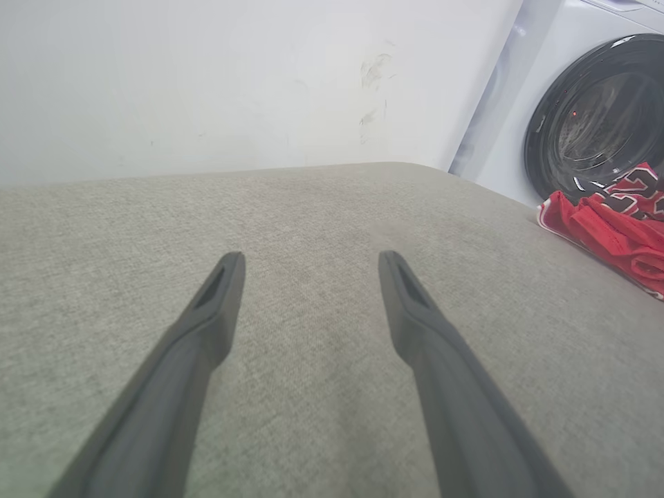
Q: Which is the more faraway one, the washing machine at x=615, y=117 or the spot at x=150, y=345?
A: washing machine at x=615, y=117
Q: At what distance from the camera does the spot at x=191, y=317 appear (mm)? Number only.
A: 78
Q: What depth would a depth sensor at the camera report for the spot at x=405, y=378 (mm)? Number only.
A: 144
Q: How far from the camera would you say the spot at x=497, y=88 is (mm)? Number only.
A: 1025
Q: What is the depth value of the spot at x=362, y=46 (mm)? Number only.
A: 602
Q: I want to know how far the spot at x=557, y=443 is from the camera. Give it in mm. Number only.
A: 137
